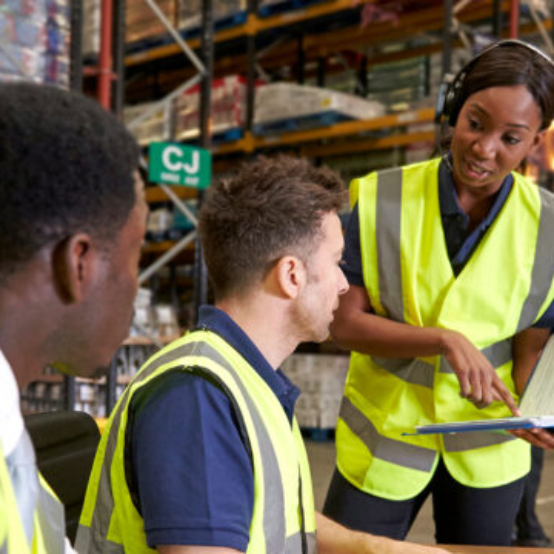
[INFO] the headset headband at (456, 86) distance from lens: 2.0 meters.
